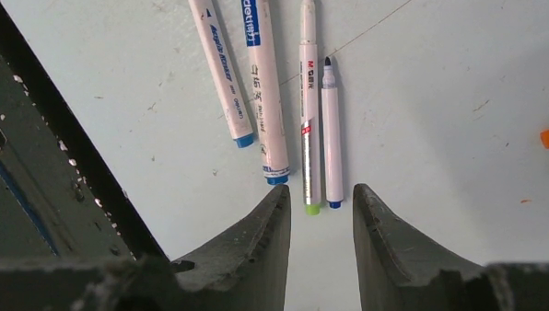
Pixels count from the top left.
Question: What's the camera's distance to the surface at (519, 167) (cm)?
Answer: Approximately 20.0 centimetres

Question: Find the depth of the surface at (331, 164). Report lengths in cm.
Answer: Approximately 22.7 centimetres

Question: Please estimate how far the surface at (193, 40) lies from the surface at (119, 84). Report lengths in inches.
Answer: Approximately 2.4 inches

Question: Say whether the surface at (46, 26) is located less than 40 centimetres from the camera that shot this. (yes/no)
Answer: Yes

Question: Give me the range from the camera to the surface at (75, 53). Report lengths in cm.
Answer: Approximately 27.2 centimetres

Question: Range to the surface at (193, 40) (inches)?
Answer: Approximately 9.5 inches

